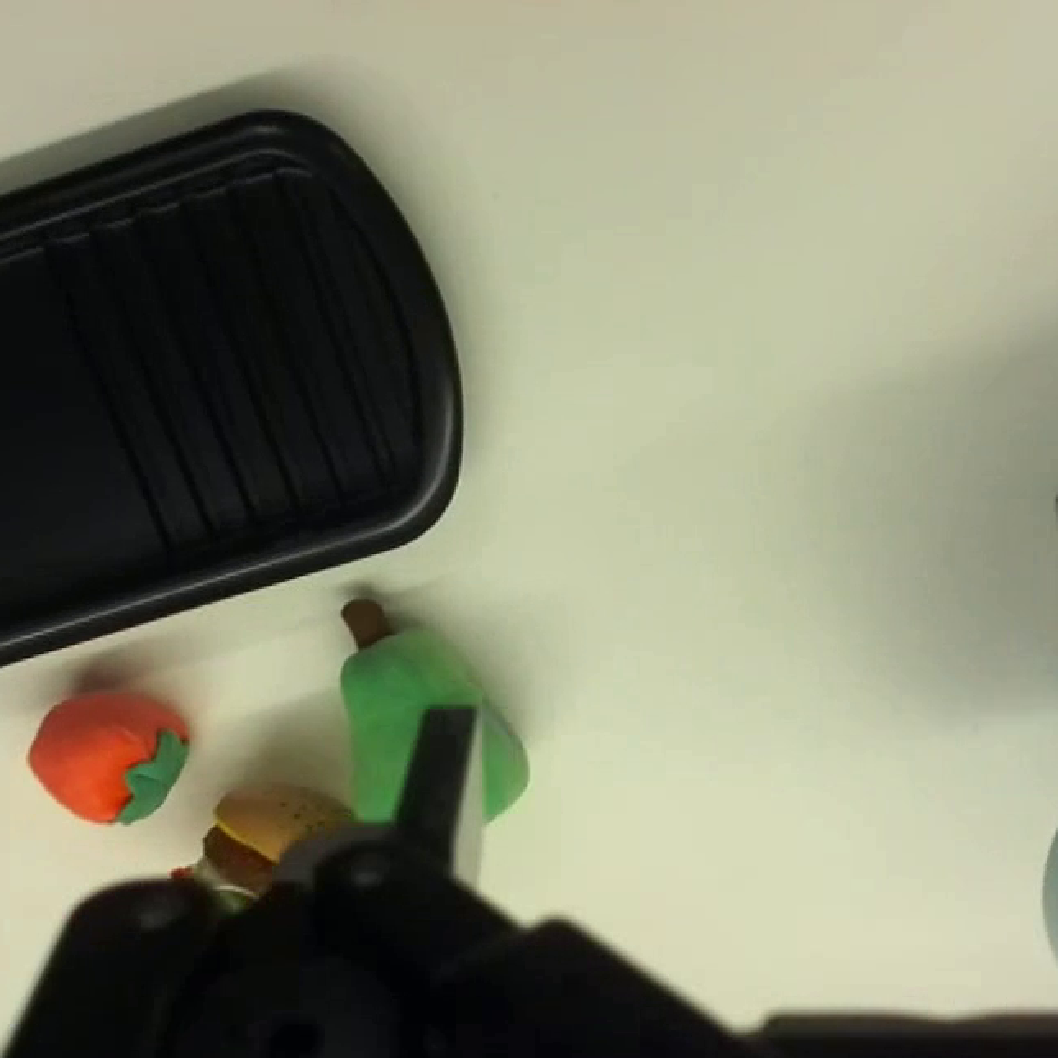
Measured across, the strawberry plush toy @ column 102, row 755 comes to 5.3 cm.
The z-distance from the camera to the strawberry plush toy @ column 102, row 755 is 43.9 cm.
